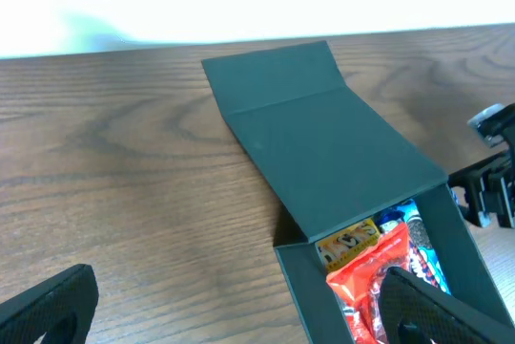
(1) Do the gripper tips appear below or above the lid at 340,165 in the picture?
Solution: The gripper tips appear below the lid at 340,165 in the picture.
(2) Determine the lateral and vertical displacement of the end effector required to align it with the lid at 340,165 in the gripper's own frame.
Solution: Move 11.6 centimeters to the right and 7.1 centimeters down.
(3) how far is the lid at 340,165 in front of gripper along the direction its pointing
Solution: Roughly 23.9 centimeters ahead of the tips.
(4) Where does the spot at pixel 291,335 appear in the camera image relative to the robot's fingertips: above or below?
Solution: The spot at pixel 291,335 appears below the robot's fingertips in the camera image.
